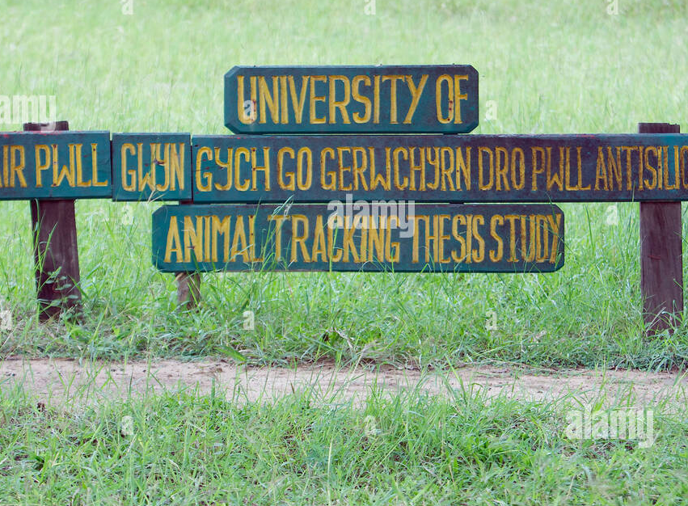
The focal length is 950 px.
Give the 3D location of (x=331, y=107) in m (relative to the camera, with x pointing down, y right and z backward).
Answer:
(-0.73, -0.06, -4.79)

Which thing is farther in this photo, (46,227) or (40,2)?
(40,2)

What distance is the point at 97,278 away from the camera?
534 cm

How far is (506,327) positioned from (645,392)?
2.84 feet

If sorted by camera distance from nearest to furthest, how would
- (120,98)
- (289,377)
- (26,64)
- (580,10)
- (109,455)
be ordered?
(109,455) → (289,377) → (120,98) → (26,64) → (580,10)

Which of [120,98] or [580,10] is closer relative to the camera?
[120,98]

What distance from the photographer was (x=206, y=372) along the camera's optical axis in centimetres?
446

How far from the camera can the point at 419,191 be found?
4776 millimetres

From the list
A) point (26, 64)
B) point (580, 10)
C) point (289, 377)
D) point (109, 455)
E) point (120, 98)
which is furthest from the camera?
point (580, 10)

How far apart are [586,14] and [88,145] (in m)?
9.87

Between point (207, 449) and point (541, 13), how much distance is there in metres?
10.8

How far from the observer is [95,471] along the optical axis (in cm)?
340

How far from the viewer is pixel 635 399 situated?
3.95m

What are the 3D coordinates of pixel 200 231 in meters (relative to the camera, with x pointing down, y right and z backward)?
(-0.11, -0.72, -4.84)

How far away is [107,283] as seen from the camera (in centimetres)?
526

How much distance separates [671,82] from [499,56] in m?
2.03

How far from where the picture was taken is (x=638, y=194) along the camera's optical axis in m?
4.70

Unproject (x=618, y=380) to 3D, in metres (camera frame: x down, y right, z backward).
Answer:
(0.57, 1.24, -4.27)

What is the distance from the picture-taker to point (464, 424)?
3.68 m

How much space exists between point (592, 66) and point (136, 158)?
263 inches

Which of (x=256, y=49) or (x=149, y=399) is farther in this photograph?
(x=256, y=49)

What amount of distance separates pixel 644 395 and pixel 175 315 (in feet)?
7.65

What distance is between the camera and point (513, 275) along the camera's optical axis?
18.2 feet
